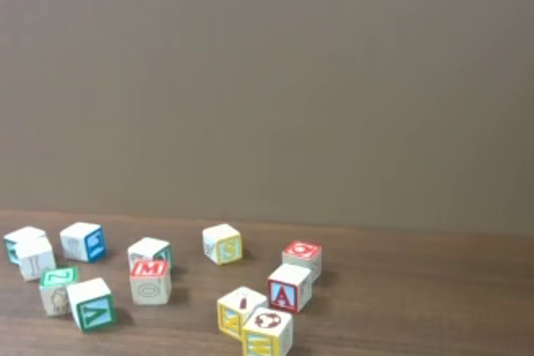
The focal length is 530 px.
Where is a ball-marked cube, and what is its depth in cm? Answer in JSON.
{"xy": [242, 301], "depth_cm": 42.9}
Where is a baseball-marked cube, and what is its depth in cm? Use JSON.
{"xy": [83, 243], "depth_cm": 54.0}
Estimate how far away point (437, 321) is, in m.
0.455
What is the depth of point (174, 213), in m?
0.663
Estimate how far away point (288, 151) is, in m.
0.611
